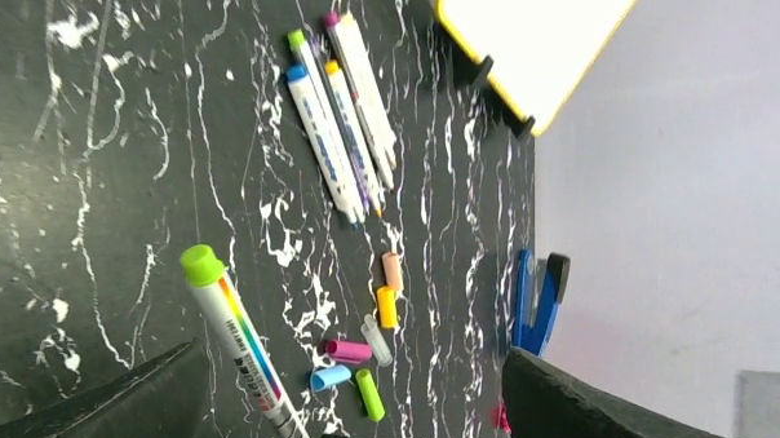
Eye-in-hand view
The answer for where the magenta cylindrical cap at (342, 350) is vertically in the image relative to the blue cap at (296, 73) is down.
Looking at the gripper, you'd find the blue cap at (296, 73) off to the left in this shot.
